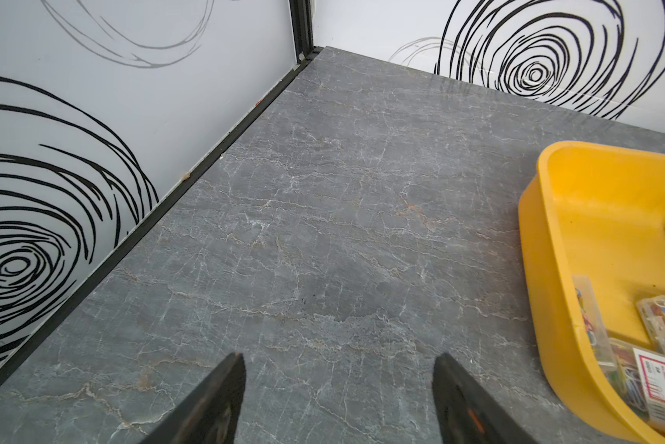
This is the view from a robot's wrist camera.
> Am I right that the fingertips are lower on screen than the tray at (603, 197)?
Yes.
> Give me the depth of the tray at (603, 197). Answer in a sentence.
It's about 28.9 centimeters away.
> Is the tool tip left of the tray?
yes
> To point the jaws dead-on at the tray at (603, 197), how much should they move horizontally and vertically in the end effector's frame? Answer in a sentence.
Go 29.5 centimeters to the right and 2.7 centimeters down.
